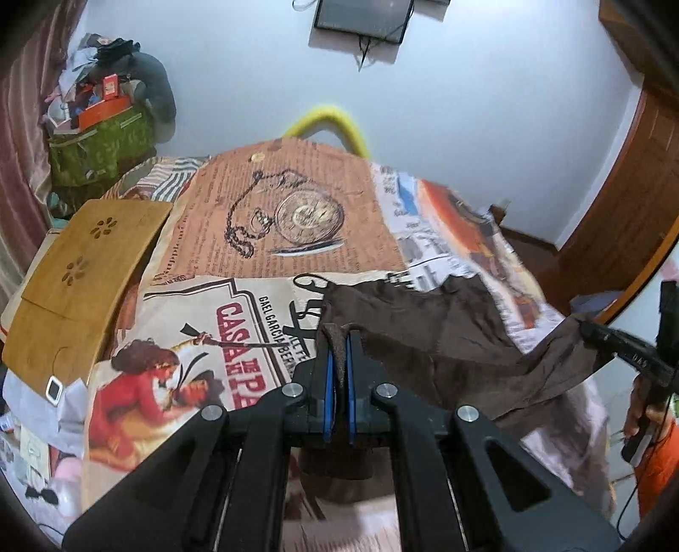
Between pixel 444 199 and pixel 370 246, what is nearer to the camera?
pixel 370 246

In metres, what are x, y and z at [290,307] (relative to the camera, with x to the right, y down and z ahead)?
(-0.067, 0.043, 0.340)

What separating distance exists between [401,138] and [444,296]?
119.9 centimetres

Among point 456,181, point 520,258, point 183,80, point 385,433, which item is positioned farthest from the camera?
point 520,258

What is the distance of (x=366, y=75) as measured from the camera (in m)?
0.992

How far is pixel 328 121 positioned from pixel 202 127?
70.2 centimetres

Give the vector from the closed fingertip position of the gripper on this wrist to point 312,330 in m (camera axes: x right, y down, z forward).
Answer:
(-0.034, 0.034, 0.179)

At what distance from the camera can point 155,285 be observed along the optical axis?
329 mm

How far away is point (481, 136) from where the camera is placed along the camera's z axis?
3.978ft

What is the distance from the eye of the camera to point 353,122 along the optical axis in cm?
118.6

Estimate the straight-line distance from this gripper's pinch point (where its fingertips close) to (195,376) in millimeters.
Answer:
200

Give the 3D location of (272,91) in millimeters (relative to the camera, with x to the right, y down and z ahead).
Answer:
(-338, -909, 1030)

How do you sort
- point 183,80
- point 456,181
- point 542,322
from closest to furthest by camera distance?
point 542,322
point 183,80
point 456,181

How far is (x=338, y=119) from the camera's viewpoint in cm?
115.4

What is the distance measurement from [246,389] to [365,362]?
19.0cm

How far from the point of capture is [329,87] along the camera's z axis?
1.039m

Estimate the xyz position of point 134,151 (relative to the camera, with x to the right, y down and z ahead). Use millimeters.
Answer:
(-1057, -631, 908)

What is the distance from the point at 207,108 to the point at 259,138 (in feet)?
1.161

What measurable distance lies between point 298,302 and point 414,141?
1289 millimetres

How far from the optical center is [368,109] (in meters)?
1.133

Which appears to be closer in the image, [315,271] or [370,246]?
[315,271]

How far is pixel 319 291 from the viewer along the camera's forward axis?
1.181 feet

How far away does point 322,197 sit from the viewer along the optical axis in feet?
1.660

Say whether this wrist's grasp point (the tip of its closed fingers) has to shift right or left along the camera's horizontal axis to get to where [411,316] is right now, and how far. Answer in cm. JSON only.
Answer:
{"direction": "right", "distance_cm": 8.9}

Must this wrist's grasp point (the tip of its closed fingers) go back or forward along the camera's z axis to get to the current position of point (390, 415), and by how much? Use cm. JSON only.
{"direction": "back", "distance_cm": 6.2}

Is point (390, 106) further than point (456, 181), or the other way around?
point (456, 181)

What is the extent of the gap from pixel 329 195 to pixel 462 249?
1.019 ft
